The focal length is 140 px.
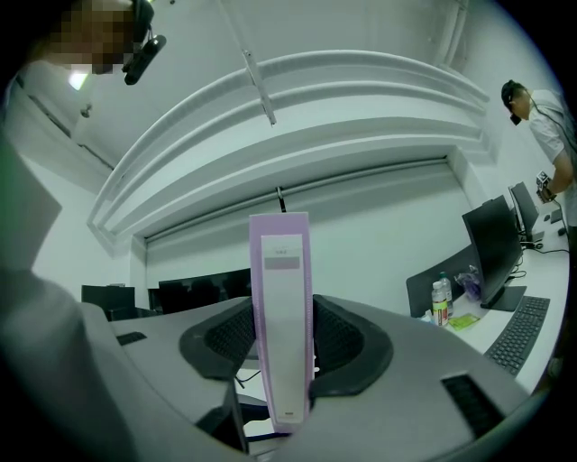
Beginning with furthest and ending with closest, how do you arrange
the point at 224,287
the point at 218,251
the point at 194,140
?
the point at 218,251 > the point at 194,140 > the point at 224,287

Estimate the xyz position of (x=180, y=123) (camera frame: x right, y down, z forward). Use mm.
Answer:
(-615, -612, 544)

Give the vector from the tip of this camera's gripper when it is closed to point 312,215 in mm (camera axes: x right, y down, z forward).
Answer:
(184, -149, 834)

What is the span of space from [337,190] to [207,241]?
111.3 centimetres

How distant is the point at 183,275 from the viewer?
3.344ft

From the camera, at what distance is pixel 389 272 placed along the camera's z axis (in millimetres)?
732

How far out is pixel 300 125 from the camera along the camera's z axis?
77.7 cm

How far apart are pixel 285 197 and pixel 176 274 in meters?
1.234

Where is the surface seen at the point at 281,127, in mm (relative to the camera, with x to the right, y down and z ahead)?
(-36, -662, 771)

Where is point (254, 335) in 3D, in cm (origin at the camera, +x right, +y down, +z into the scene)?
(-2.6, 8.6, 9.2)

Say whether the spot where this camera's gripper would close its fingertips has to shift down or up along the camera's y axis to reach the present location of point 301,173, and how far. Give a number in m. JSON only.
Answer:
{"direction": "up", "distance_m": 0.438}

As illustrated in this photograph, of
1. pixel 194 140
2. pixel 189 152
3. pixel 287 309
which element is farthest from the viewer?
pixel 189 152

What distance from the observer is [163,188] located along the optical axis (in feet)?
2.995

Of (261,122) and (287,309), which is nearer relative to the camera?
(287,309)

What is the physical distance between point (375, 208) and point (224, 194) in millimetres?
1100

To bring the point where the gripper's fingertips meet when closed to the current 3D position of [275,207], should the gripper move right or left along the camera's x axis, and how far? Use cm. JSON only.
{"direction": "left", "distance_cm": 8.2}

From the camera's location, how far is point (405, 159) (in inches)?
33.73

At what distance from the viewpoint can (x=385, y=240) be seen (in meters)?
0.790

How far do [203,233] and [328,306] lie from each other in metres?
1.250

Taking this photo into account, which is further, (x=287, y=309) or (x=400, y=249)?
(x=400, y=249)

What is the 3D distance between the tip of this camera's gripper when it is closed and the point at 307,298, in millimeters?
27

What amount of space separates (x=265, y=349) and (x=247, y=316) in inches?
1.36

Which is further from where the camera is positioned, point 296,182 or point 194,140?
point 296,182

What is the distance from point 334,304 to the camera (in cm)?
8.4

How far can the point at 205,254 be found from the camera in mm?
1023

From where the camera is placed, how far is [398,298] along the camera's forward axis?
0.673 meters

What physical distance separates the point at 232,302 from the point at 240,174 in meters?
0.960
